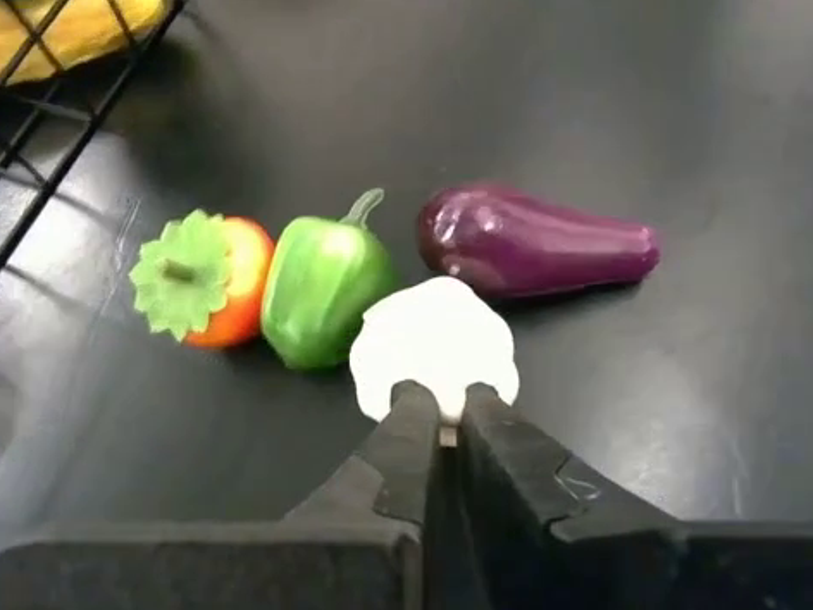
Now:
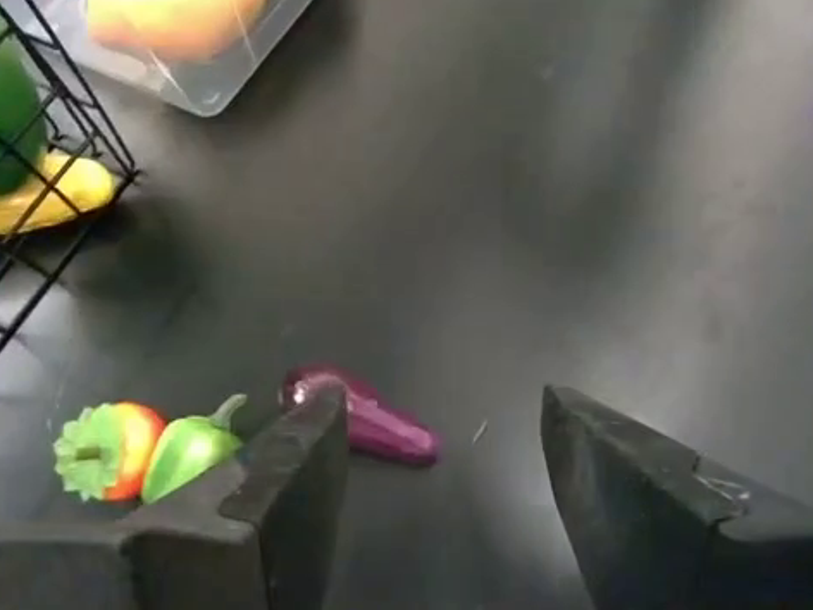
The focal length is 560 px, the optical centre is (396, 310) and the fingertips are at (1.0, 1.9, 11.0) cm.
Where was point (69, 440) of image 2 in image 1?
[151, 262]
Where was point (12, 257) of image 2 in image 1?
[45, 105]
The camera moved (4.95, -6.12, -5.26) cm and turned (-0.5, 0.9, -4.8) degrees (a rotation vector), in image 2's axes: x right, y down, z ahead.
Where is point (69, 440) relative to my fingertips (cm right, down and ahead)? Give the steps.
Match in image 1: (151, 262)
Lens distortion: small
Without the rotation = (151, 262) rotated by (0.5, -0.9, 4.8) degrees = (145, 236)
Disparity in y = 236 − 440 = -204 px
Pixels from centre = 236 − 310 = -74 px
Depth = (focal length × move down − pixels from centre × move ahead) / disparity = (560 × (-6.12) − (-74) × (-5.26)) / (-204) = (-3427.2 − 389.24) / (-204) = -3816.44 / (-204) = 18.7 cm
Right of the camera = (x − centre x) × depth / focal length = (69 − 396) × 18.7 / 560 = -10.9 cm
Down from the camera = (y − centre y) × depth / focal length = (440 − 310) × 18.7 / 560 = 4.3 cm
From the fingertips = (right, down, depth) − fingertips = (-10.9, 4.3, 18.7) − (1.0, 1.9, 11.0) = (-11.9, 2.4, 7.7) cm
Would the fingertips close on that exact spot? no
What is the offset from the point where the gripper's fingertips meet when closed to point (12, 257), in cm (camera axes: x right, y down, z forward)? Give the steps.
Match in image 1: (45, 105)
Lens distortion: small
Without the rotation = (45, 105) rotated by (0.5, -0.9, 4.8) degrees = (50, 68)
Disparity in y = 68 − 257 = -189 px
Pixels from centre = 68 − 310 = -242 px
Depth = (focal length × move down − pixels from centre × move ahead) / disparity = (560 × (-6.12) − (-242) × (-5.26)) / (-189) = (-3427.2 − 1272.92) / (-189) = -4700.12 / (-189) = 24.9 cm
Right of the camera ≈ -17.3 cm
Down from the camera ≈ -2.4 cm
From the fingertips = (right, down, depth) − fingertips = (-17.3, -2.4, 24.9) − (1.0, 1.9, 11.0) = (-18.3, -4.3, 13.9) cm
Would the fingertips close on that exact spot? no
